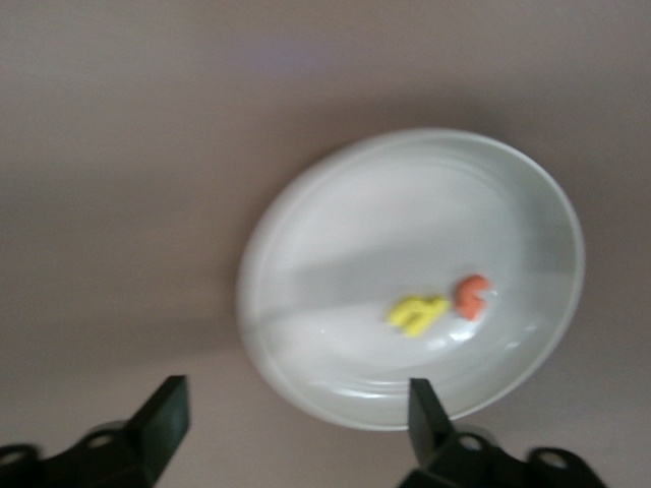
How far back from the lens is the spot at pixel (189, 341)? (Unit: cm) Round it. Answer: About 25 centimetres
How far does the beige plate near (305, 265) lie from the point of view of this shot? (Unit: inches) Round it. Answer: About 9 inches
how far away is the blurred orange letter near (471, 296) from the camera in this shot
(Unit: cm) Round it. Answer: About 25 centimetres
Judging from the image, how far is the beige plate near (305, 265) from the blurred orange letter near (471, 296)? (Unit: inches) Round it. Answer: About 4 inches
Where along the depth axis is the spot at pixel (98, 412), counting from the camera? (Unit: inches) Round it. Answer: About 11 inches
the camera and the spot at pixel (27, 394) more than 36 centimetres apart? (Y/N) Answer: N
